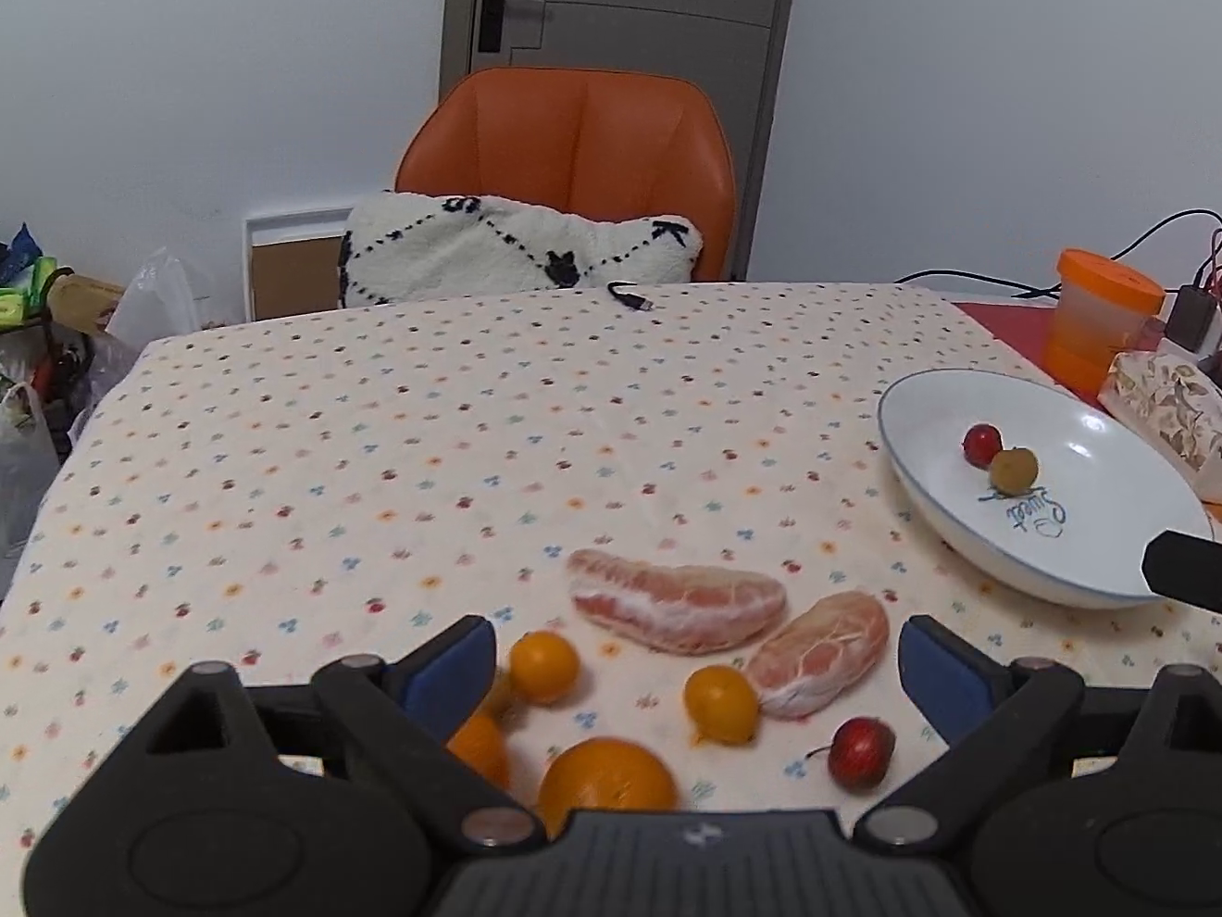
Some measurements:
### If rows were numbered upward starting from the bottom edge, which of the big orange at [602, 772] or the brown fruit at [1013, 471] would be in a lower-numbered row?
the big orange

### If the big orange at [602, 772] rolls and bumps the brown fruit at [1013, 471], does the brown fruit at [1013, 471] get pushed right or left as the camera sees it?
right

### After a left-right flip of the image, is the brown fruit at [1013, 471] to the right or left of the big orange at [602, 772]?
left

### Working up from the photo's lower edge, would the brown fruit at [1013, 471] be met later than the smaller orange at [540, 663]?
yes

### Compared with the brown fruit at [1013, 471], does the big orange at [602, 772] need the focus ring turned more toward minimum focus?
yes

